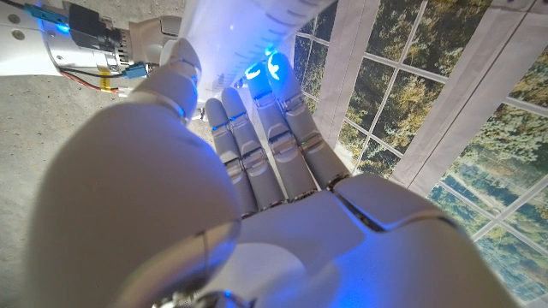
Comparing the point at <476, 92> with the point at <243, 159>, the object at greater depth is the point at <476, 92>.
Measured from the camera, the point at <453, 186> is 45.0 cm away.
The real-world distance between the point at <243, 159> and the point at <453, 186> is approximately 56.2 cm.
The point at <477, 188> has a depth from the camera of 41.4 cm.
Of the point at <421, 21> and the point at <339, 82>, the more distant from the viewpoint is the point at <339, 82>.
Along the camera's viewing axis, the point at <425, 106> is 46.9 cm out.
